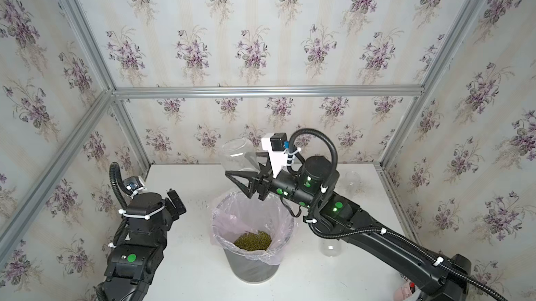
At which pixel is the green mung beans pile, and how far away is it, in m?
(259, 240), 0.925 m
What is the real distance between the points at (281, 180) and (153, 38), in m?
0.698
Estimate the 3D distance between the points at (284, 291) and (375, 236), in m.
0.482
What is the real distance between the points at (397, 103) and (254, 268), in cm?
88.4
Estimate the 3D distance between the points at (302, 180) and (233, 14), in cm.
64.8
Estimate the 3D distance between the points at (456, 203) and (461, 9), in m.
0.622
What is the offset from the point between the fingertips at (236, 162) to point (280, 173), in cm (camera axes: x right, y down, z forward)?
10.0, 2.8, -4.4
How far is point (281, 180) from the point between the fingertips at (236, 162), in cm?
12.2
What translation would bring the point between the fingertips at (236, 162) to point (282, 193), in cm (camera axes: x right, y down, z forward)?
10.6, 7.2, -4.4
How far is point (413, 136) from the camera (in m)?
1.081
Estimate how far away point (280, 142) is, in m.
0.499
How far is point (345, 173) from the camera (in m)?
1.034
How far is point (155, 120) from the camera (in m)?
1.085
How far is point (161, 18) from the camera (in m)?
0.804
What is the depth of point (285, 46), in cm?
88.2
